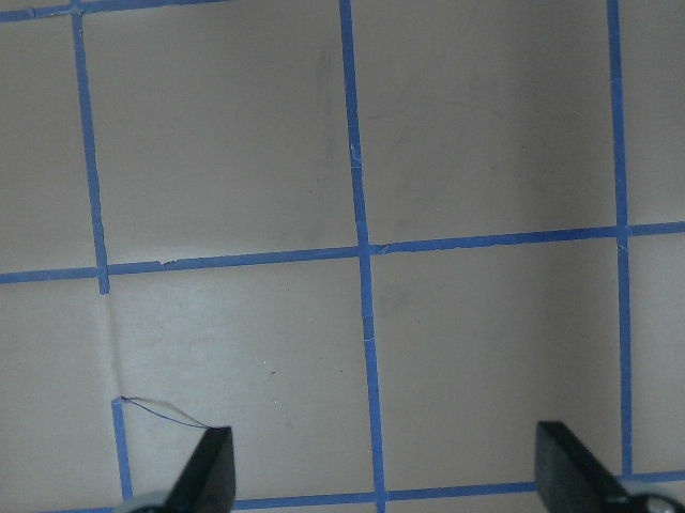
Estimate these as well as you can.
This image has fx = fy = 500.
Operator: For this image, determine the depth of the spot at pixel (511, 204). [cm] Format: JSON
Robot: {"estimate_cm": 45.7}
Operator: What is the true 3D distance from the spot at pixel (605, 492) to the spot at pixel (116, 465) in cm? Format: JSON
Robot: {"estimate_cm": 49.2}
Operator: Check which of the spot at pixel (11, 481) and the spot at pixel (605, 492) is farther from the camera. Format: JSON
Robot: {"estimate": "spot at pixel (11, 481)"}
Operator: Depth to the spot at pixel (33, 265), please. [cm] Format: JSON
Robot: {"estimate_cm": 47.0}
Operator: From the camera, how far is the spot at pixel (149, 393) in cm? Format: JSON
Robot: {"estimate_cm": 47.8}
Operator: Distance of the spot at pixel (116, 465) from the lens in cm? Format: JSON
Robot: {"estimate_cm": 48.4}
Operator: What depth would a depth sensor at the camera report for the spot at pixel (61, 134) in cm? Format: JSON
Robot: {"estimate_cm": 45.9}
Operator: Between the spot at pixel (11, 481) and the spot at pixel (33, 265), how far is it in cm? Format: JSON
Robot: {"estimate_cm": 21.8}
